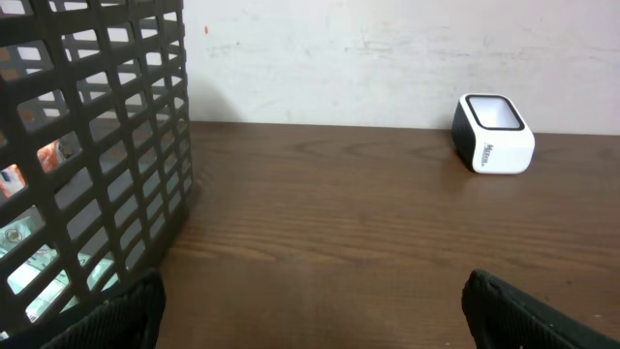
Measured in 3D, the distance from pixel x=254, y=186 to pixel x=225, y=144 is 14.5 centimetres.
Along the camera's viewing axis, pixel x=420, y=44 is 53.5 centimetres out.
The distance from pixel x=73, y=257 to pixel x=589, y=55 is 75.7 centimetres.
